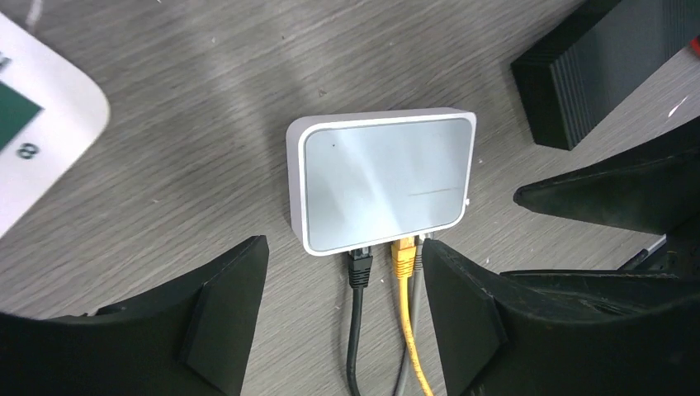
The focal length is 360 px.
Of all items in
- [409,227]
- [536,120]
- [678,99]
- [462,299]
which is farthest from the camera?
[678,99]

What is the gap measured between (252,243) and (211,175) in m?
0.06

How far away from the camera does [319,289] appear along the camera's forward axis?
0.733 feet

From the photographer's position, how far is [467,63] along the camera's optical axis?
20.9cm

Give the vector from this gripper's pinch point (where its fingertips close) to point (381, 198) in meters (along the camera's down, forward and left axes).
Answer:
(-0.018, 0.040, -0.020)

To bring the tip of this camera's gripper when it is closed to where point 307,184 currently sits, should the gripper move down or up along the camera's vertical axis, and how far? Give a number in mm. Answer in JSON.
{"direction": "up", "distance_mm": 25}

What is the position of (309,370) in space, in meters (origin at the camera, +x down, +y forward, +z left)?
(0.118, 0.244, 0.028)

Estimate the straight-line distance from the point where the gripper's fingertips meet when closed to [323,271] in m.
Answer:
0.08

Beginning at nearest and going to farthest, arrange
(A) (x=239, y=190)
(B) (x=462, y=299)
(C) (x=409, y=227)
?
(B) (x=462, y=299)
(A) (x=239, y=190)
(C) (x=409, y=227)

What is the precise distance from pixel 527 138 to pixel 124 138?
24.5cm

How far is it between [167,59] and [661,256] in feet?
1.66

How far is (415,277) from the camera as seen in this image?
0.25 m

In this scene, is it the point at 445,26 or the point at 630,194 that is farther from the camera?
the point at 445,26

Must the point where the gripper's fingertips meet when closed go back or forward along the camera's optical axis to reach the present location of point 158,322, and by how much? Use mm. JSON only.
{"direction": "back", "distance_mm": 84}

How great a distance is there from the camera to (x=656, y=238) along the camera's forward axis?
1.272 ft

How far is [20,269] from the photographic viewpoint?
0.15m

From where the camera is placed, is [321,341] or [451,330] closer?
[451,330]

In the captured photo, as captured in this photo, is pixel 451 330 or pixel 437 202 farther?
pixel 437 202

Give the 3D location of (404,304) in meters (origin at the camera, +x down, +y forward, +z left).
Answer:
(0.073, 0.244, -0.038)

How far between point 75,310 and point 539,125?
0.29 m

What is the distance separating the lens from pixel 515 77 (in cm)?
22.7

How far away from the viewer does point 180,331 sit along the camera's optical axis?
0.241 feet

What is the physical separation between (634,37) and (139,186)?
0.30 m

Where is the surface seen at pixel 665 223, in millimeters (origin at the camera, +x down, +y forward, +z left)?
(13, 180, -161)

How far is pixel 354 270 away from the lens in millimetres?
211

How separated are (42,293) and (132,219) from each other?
0.166 feet

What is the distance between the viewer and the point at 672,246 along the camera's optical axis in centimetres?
17.9
